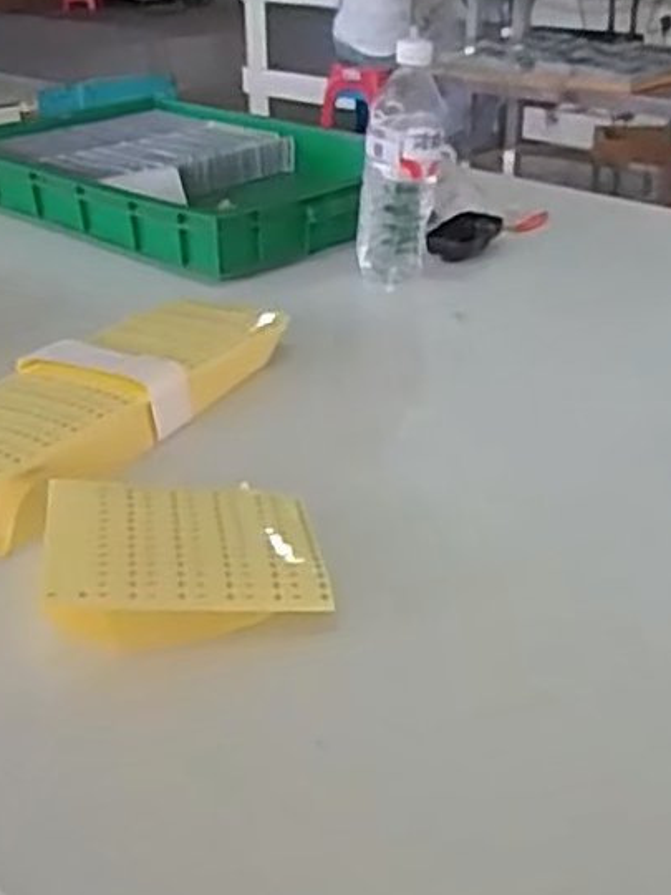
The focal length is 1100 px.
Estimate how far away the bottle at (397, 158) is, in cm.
105.9
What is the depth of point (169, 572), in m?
0.587
